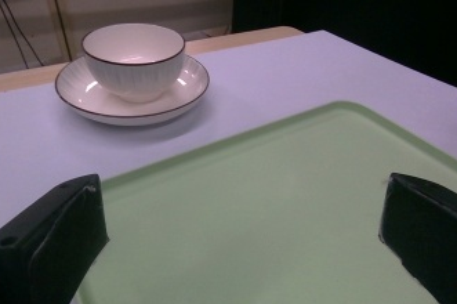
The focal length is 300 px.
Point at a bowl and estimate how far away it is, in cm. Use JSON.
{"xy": [134, 51], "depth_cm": 38.0}
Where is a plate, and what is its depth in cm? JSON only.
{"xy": [94, 102], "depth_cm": 35.6}
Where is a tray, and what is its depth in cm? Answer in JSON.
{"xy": [245, 250], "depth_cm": 22.8}
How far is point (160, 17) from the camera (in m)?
1.480
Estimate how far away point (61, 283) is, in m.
0.067
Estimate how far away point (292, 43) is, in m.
0.560
